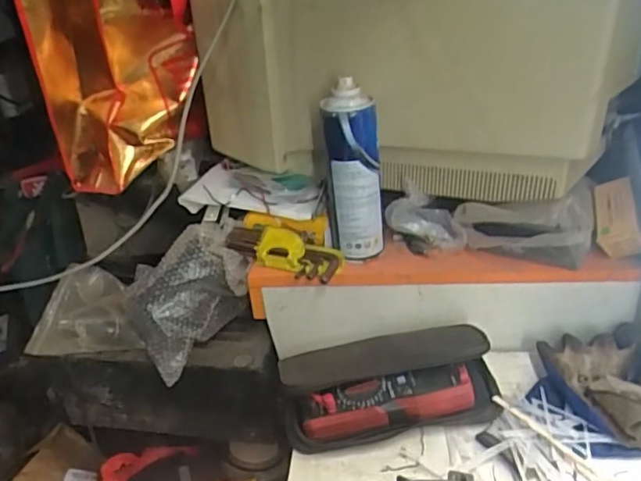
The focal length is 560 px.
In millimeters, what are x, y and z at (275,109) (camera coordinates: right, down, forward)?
(-62, -181, 774)

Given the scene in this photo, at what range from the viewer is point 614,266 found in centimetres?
65.3

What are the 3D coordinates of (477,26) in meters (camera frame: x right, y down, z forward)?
(0.173, -0.236, 0.616)

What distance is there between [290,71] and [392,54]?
0.453 feet

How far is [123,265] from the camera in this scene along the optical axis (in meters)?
0.893

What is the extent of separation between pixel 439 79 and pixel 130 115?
0.431m

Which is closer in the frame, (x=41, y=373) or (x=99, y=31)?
(x=99, y=31)

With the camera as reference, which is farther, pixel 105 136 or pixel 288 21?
pixel 105 136

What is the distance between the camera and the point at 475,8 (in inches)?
23.30

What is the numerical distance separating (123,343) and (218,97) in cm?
36.7

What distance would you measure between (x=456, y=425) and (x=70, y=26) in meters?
0.688

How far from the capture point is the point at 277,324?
0.725 meters

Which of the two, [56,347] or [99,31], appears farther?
[56,347]

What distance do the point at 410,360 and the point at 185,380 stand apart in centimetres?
33.1

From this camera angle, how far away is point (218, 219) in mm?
766

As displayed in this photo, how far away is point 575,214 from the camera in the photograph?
0.614 metres

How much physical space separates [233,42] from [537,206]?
409mm

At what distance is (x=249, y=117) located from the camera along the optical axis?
78.8 centimetres

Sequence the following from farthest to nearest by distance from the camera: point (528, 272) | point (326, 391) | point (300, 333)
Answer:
point (300, 333) > point (528, 272) > point (326, 391)

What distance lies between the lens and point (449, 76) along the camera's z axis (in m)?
0.692

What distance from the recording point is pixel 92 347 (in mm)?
789

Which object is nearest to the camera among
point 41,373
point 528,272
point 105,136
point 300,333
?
point 528,272

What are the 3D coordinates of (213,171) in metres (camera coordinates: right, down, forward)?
(-0.157, -0.102, 0.822)
